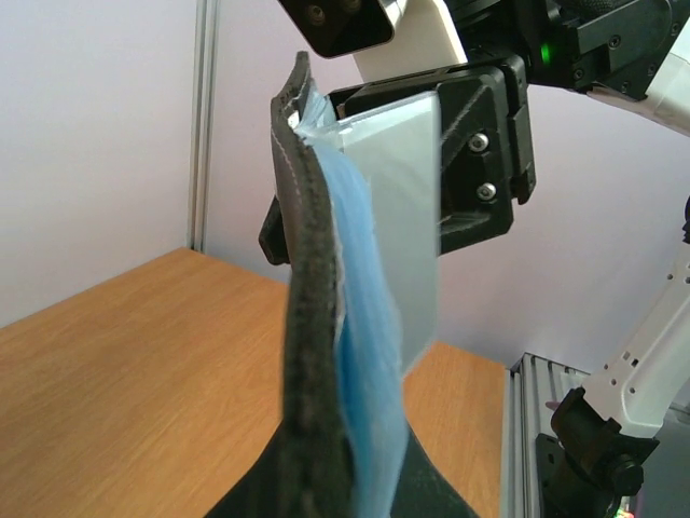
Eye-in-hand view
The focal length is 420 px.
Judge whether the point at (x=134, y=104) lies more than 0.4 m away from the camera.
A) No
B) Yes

B) Yes

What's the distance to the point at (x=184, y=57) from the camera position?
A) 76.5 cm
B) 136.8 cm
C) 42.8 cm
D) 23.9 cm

A) 76.5 cm

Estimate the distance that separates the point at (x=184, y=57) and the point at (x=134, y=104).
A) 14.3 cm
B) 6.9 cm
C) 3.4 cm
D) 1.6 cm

A) 14.3 cm

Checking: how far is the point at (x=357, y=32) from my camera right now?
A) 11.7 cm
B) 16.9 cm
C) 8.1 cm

B) 16.9 cm

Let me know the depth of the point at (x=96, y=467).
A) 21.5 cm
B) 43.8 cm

B) 43.8 cm

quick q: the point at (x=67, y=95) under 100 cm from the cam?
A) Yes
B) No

A) Yes

